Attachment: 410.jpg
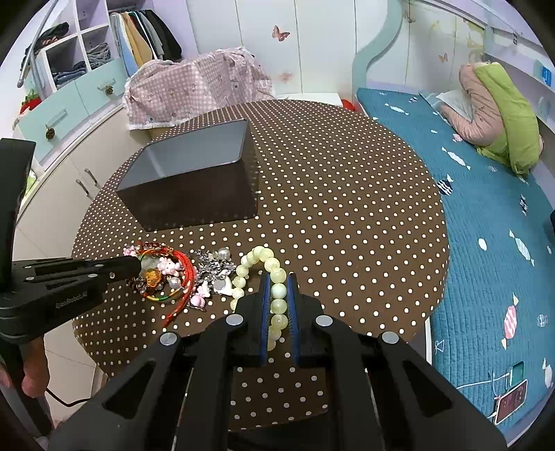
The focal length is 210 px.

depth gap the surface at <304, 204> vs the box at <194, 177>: 0.047 m
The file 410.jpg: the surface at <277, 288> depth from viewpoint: 0.114 m
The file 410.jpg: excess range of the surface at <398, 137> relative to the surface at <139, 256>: 0.102 m
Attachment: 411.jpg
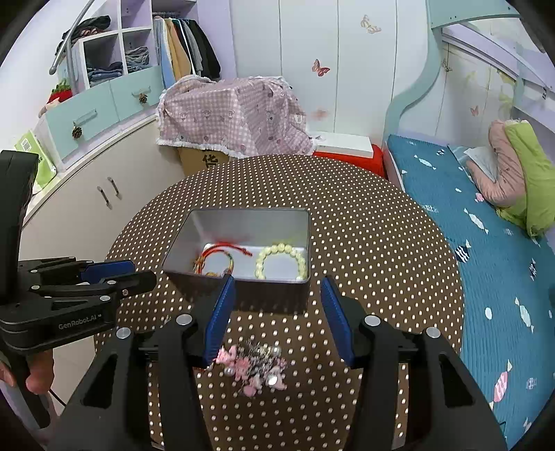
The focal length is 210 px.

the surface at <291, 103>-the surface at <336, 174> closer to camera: the surface at <336, 174>
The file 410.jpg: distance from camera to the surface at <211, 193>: 0.185 m
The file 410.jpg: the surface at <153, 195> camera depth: 0.182 m
